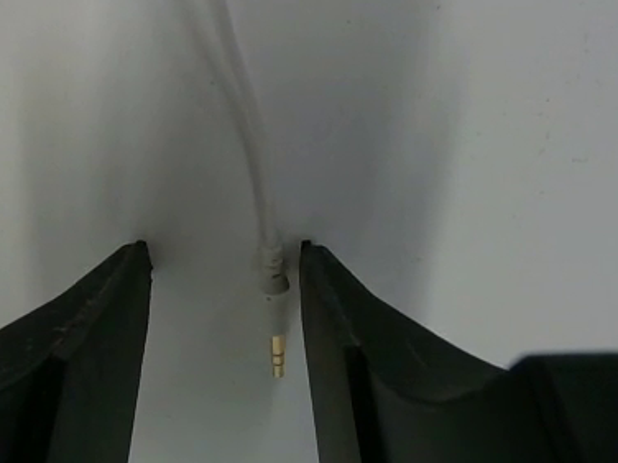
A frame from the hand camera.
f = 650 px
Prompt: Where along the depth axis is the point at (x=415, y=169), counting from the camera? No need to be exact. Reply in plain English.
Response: 14 cm or so.

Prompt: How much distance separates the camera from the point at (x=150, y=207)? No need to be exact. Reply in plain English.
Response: It's about 14 cm away.

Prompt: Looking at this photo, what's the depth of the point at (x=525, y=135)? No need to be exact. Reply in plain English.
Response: About 14 cm from the camera.

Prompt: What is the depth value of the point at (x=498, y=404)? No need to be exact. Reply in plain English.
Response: 4 cm, roughly.

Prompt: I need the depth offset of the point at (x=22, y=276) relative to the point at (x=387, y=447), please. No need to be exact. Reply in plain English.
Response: The point at (x=22, y=276) is farther by 9 cm.

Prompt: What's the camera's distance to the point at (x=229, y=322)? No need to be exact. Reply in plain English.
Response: 16 cm from the camera.

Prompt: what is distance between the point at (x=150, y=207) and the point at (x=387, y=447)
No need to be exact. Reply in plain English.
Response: approx 9 cm

